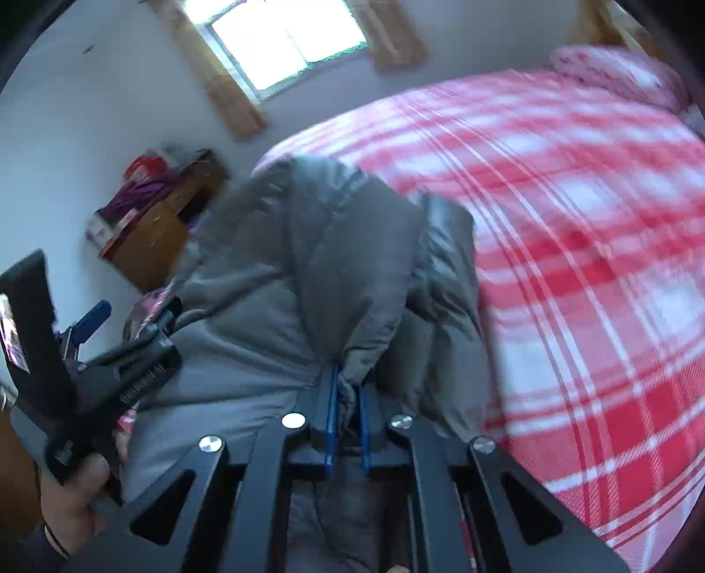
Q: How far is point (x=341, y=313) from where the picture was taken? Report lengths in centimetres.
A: 11.9 centimetres
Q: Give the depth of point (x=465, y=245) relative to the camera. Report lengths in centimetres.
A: 14.9 centimetres
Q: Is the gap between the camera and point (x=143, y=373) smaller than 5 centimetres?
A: no
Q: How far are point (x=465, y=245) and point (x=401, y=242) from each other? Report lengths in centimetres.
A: 5.2 centimetres
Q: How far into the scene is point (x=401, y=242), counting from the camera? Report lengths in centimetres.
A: 12.5 centimetres
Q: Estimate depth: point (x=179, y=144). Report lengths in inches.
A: 72.0 inches
